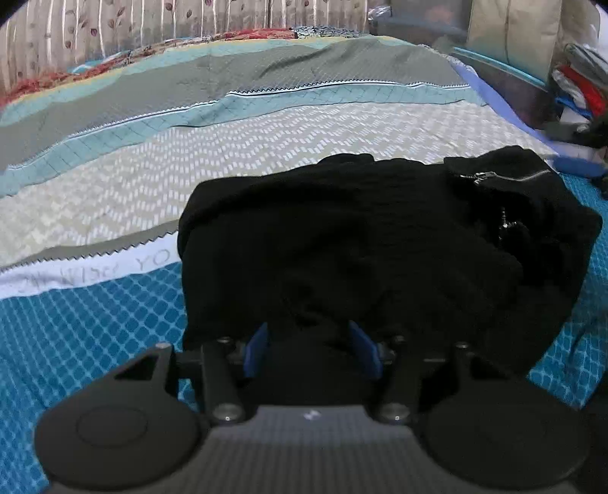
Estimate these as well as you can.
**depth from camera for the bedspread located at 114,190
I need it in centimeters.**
Its depth is about 27.8 cm.

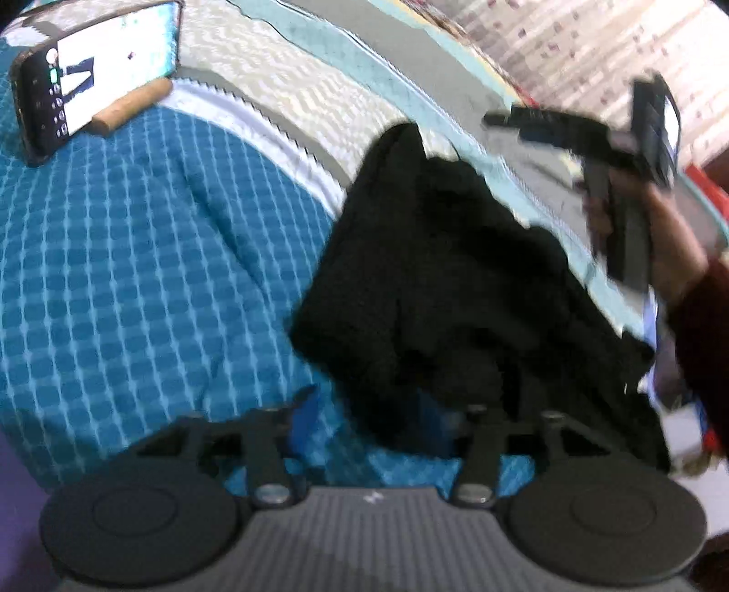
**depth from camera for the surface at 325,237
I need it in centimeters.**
Its depth is about 19.4 cm.

